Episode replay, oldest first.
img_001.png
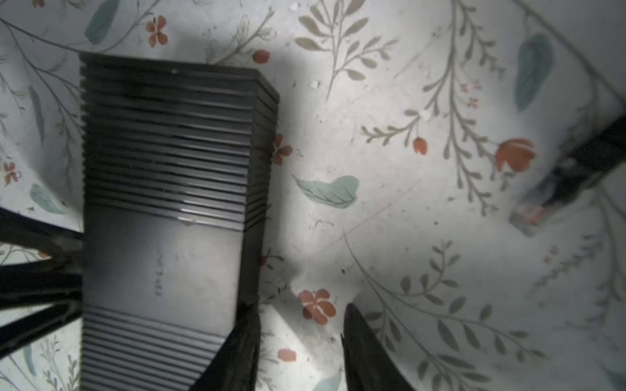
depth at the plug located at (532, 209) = 7.7 cm
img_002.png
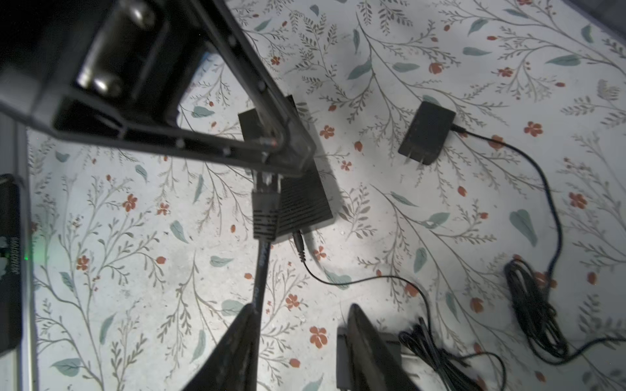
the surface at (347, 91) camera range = 27.1 cm
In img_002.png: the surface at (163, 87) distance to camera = 8.0 cm
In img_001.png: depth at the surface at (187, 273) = 8.1 cm
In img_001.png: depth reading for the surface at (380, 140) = 8.7 cm
